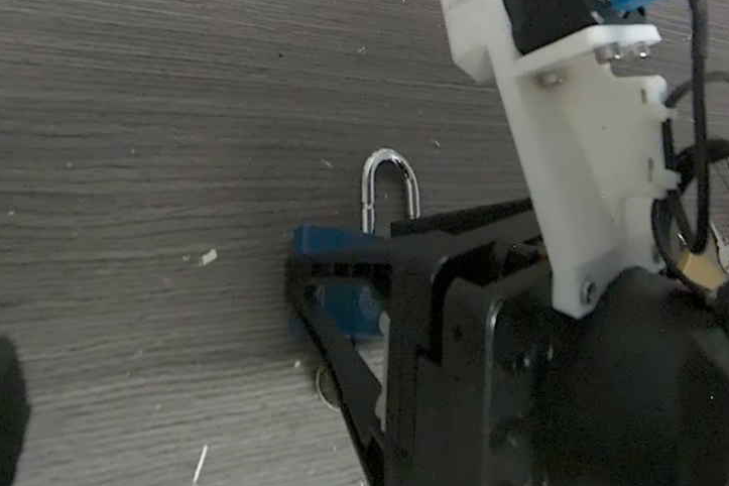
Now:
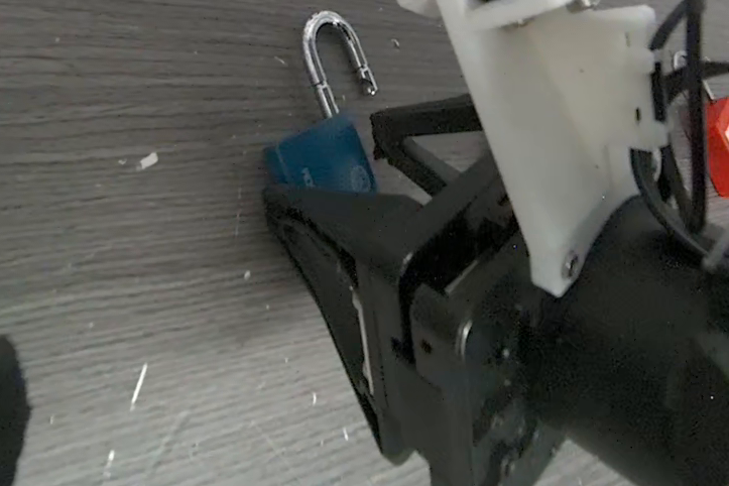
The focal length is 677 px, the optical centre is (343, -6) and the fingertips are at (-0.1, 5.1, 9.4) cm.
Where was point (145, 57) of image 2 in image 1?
[206, 164]
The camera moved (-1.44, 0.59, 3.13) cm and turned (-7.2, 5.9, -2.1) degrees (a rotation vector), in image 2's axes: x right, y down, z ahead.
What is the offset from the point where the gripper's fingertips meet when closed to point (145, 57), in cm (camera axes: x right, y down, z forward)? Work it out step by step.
Match in image 1: (206, 164)
Lens distortion: small, but non-square pixels can throw off triangulation
Estimated depth ≈ 22.1 cm
Right of the camera ≈ -6.5 cm
Down from the camera ≈ 1.9 cm
Offset = (right, down, depth) - fingertips = (-6.5, 1.9, 22.1) - (-0.1, 5.1, 9.4) = (-6.4, -3.2, 12.7) cm
Between the fingers? no
